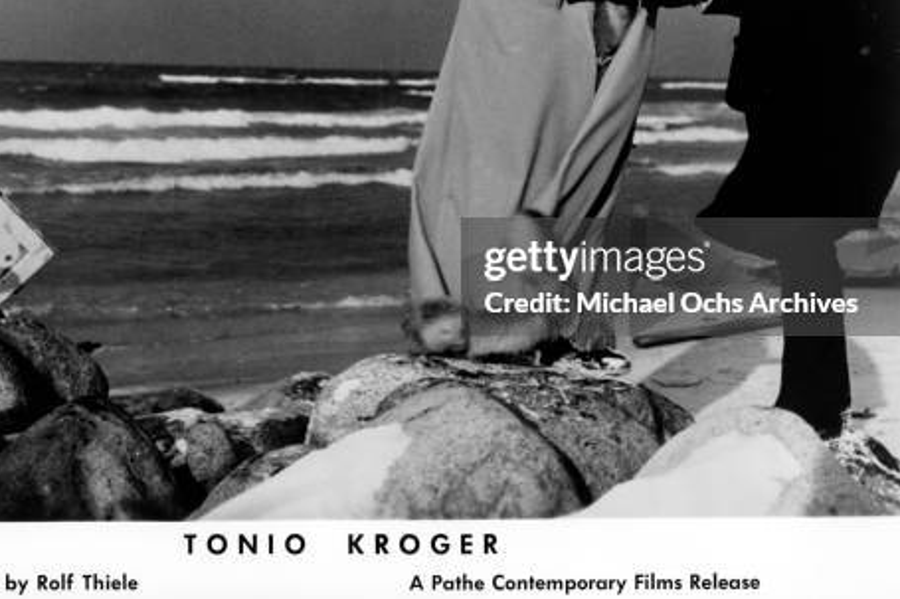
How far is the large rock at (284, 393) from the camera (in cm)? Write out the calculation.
Endpoints: (236, 408), (331, 376)
Actual size ≈ 39.4 cm
Size in the image = √((331 - 236)² + (408 - 376)²) = 100 px
Focal length ≈ 1970 px
Distance = focal length × actual size / size in the image = 1970 × 39.4 / 100 = 776.2 cm
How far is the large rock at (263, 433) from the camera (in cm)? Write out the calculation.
Endpoints: (226, 435), (309, 413)
Actual size ≈ 32.1 cm
Size in the image = √((309 - 226)² + (435 - 413)²) = 86 px
Distance = focal length × actual size / size in the image = 1970 × 32.1 / 86 = 735.3 cm
